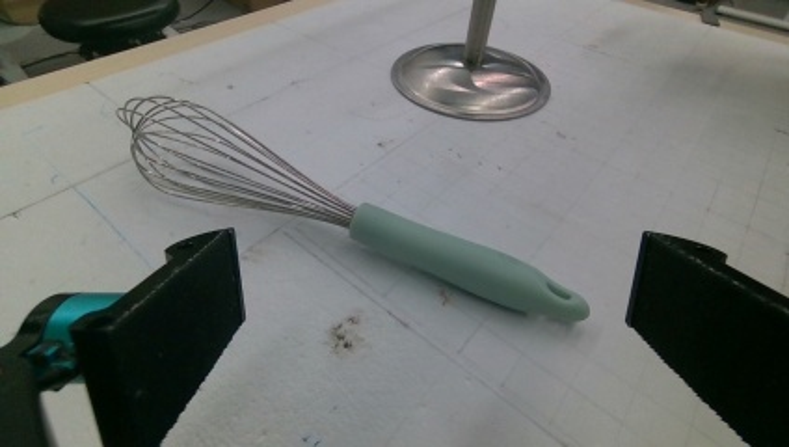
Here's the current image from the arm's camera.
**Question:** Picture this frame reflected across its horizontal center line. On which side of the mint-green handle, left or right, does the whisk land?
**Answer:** left

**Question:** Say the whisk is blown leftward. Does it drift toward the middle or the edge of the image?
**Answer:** the edge

